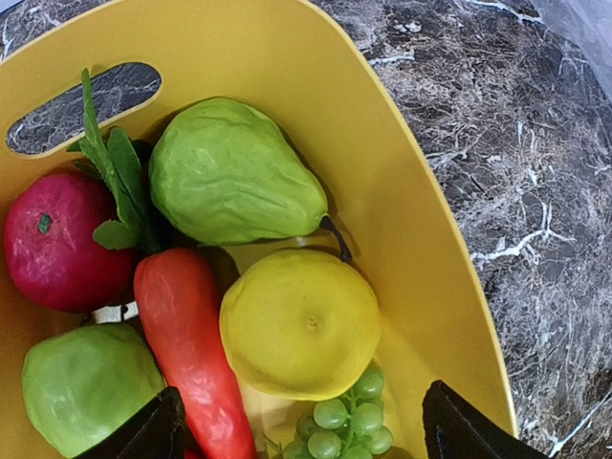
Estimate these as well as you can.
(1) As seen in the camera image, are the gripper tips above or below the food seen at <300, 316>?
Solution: below
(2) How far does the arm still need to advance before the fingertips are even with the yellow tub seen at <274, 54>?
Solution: 0.074 m
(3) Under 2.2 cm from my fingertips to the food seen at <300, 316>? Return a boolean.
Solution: false
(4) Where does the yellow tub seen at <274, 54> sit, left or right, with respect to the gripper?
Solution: left
